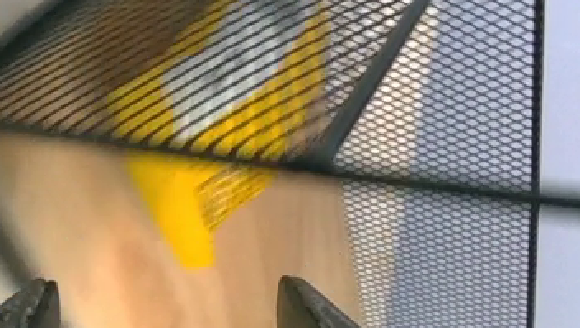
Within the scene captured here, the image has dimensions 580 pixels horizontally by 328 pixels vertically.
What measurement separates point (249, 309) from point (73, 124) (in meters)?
0.151

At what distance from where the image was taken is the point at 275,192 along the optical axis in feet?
0.907

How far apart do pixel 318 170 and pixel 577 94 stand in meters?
0.436

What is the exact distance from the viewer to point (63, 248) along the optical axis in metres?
0.178

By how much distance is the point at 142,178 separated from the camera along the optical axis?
185mm

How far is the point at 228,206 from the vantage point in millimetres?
202

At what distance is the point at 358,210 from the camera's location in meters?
0.362

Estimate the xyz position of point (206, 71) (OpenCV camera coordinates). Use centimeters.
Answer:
(-1.9, -2.0, 15.9)

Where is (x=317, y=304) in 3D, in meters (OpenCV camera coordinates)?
(0.004, 0.024, 0.123)

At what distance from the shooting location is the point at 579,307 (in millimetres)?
488

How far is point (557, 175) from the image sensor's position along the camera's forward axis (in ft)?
1.655

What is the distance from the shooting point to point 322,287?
1.086 feet

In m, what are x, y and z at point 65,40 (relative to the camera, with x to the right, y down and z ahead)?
(-0.053, -0.029, 0.164)

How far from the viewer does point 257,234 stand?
0.882 ft
